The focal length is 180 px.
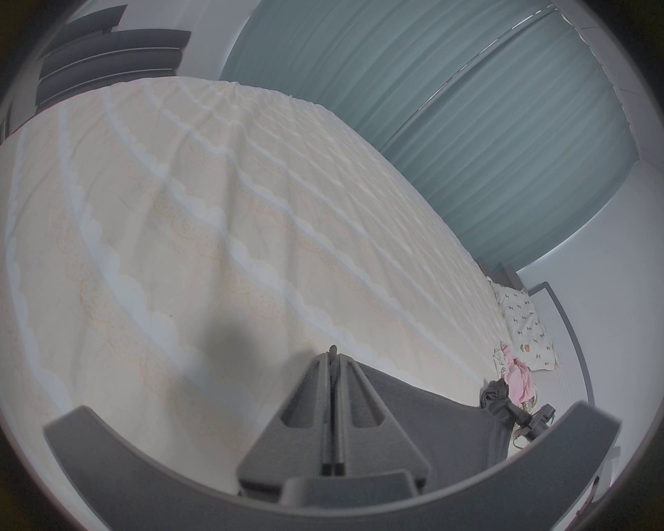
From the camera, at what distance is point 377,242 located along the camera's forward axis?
261 mm

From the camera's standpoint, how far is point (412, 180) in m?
1.187

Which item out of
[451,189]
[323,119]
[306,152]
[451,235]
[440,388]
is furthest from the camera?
[451,189]

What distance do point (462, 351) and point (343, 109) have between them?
149.2cm

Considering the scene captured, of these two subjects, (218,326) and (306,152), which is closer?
(218,326)

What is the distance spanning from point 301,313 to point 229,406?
0.077 metres

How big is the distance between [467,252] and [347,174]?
1032 millimetres

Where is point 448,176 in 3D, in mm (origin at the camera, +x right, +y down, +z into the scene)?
(844, -643, 1073)

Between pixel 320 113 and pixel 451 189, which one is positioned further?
pixel 451 189

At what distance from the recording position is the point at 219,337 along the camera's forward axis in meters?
0.090

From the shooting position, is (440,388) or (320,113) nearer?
(440,388)

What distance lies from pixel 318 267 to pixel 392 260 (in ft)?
0.473

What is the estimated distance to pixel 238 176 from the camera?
0.163m

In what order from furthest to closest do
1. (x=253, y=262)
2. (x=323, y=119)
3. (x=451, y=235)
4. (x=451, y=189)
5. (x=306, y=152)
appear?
(x=451, y=189)
(x=451, y=235)
(x=323, y=119)
(x=306, y=152)
(x=253, y=262)

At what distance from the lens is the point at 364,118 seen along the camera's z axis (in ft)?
3.391

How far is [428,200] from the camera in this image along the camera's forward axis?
1.225 meters

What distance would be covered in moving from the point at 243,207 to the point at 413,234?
0.369 meters

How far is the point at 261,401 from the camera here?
0.277 ft

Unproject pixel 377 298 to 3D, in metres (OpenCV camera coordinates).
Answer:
(0.052, 0.037, 0.194)

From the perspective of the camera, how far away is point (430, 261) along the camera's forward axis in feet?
1.233

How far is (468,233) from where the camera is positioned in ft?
4.128

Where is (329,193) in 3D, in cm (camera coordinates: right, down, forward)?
(-0.2, -10.6, 25.6)

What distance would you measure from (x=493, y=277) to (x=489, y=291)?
532 millimetres
